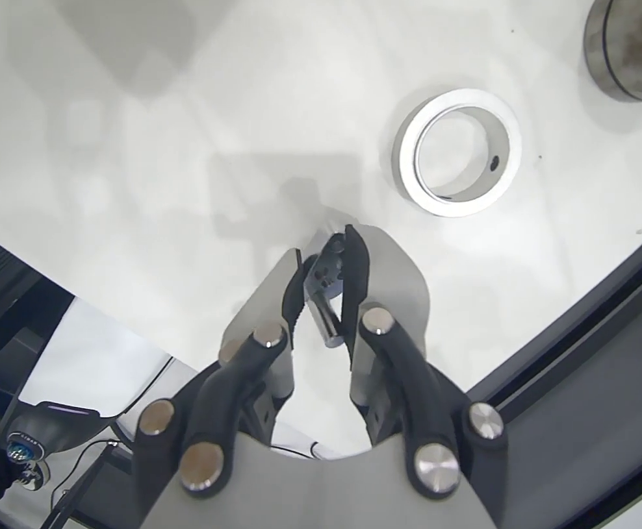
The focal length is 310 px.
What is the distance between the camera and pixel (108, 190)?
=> Pixel (108, 190) appears at a camera distance of 137mm.
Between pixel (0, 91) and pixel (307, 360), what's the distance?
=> The estimated distance from pixel (307, 360) to pixel (0, 91) is 184mm.
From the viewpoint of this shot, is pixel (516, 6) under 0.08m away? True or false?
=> False
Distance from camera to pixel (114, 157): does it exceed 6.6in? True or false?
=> False
